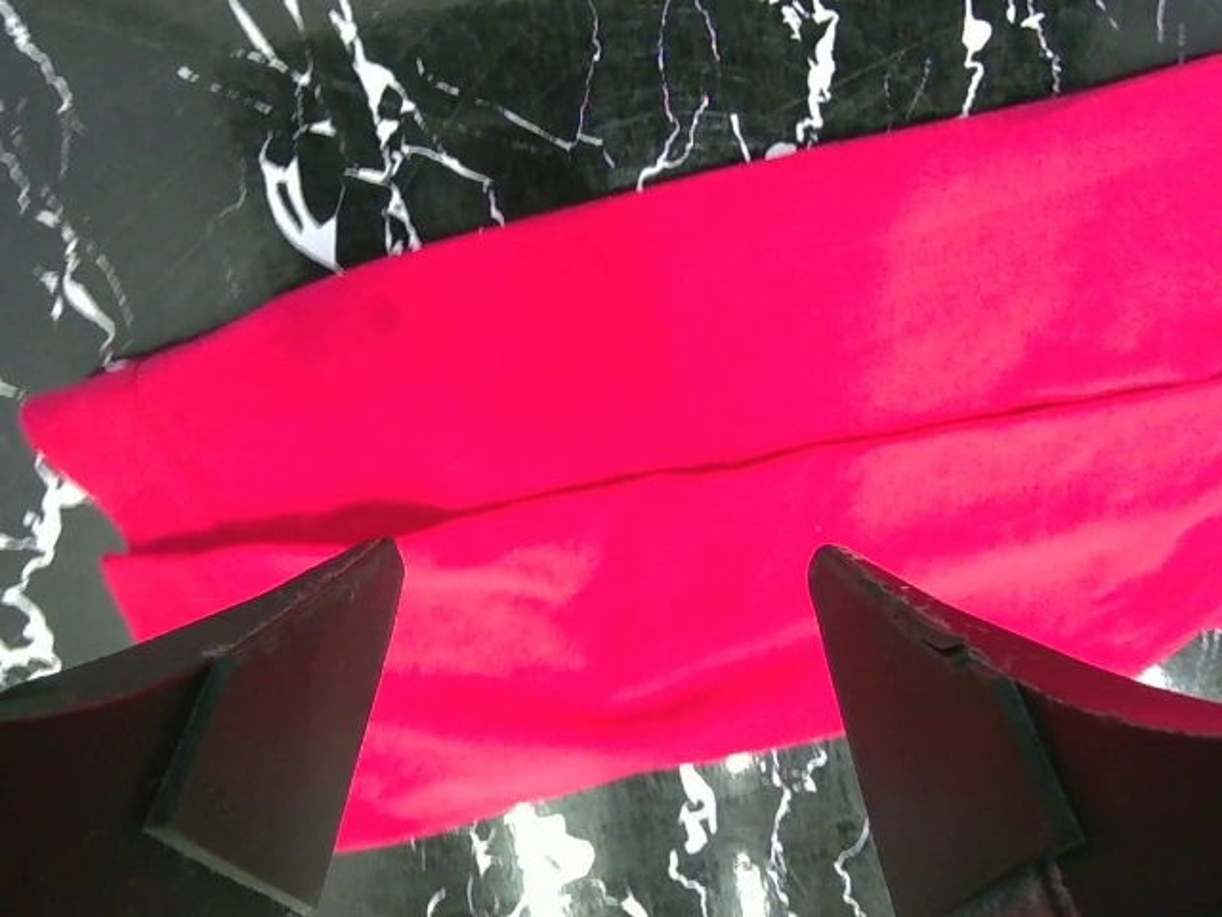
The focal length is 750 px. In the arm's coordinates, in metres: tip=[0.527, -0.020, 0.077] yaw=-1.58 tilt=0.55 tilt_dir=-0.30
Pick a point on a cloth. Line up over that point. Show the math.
Cloth: at (927, 348)
Spot straight below the gripper: (569, 465)
Gap right in the picture ≈ 0.100 m
Gap up in the picture ≈ 0.031 m
Picture right, in the arm's axes = (cos(yaw), sin(yaw)) = (cos(-1.58), sin(-1.58)) = (-0.009, -1.000)
Picture up, in the arm's axes = (-sin(yaw), cos(yaw)) = (1.000, -0.009)
Move = gap right * picture right + gap up * picture up = 0.100 * (-0.009, -1.000) + 0.031 * (1.000, -0.009) = (0.030, -0.100) m
Target = tip + move = (0.527, -0.020) + (0.030, -0.100) = (0.557, -0.120) m
Length of the move = sqrt(0.030^2 + (-0.100)^2) = 0.104 m
Already lined up (within 0.02 m)? 0.104 >= 0.02, so no
